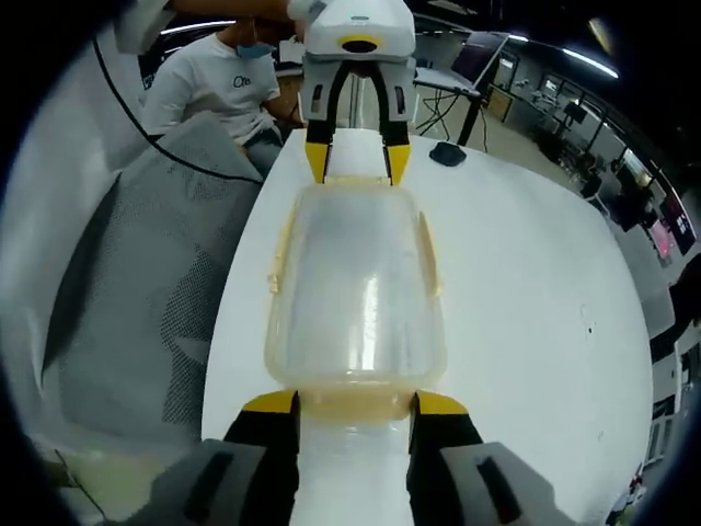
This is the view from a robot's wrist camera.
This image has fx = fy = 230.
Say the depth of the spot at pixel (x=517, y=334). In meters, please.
Roughly 0.238 m.
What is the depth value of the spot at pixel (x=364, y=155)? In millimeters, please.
Roughly 402 mm.
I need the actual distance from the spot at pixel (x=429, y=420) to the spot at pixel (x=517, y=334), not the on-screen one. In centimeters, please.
Roughly 24.7 cm.
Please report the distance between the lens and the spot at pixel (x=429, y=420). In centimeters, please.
Roughly 7.6 cm.
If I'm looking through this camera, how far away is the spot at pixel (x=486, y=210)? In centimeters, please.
Roughly 35.0 cm.
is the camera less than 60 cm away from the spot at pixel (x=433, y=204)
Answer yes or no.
Yes.
